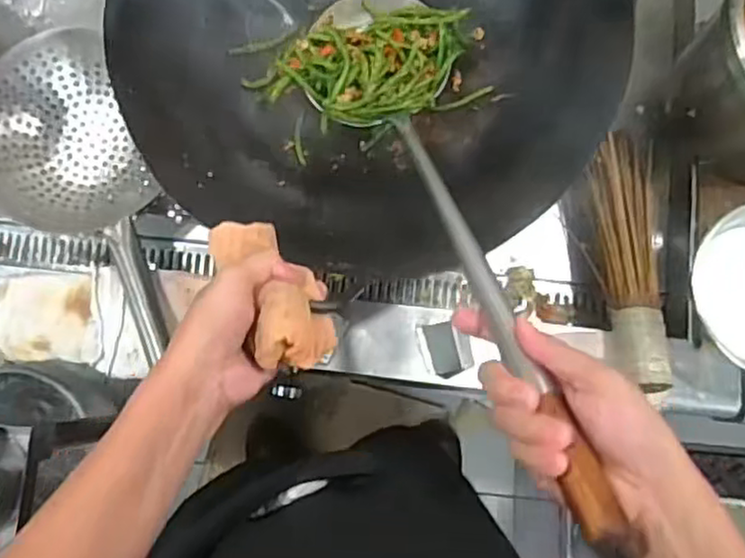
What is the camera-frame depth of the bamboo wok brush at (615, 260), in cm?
72.4
